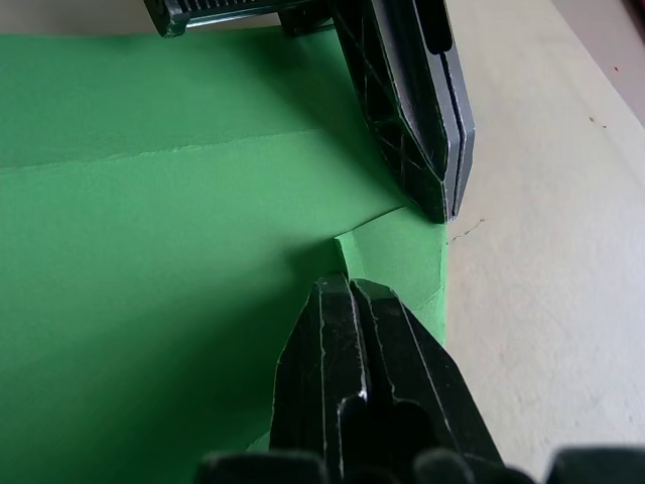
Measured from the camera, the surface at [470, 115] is 0.119 m away.
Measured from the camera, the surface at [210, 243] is 0.099 m away.
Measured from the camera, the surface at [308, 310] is 0.080 m away.
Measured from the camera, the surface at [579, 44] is 0.238 m away.
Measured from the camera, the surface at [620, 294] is 0.156 m away.
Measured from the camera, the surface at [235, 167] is 0.109 m away.
